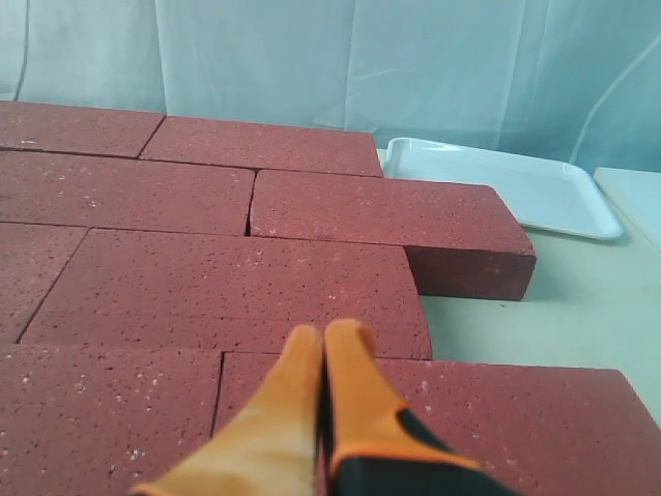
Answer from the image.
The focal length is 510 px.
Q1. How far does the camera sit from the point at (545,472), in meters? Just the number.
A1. 0.246

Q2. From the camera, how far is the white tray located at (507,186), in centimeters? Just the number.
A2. 61.6

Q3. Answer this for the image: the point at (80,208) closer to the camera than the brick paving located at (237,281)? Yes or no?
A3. No

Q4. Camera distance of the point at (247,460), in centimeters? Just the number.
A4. 6.7

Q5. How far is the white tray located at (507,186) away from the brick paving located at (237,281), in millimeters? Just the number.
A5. 399

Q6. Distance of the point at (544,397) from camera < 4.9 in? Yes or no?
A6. No

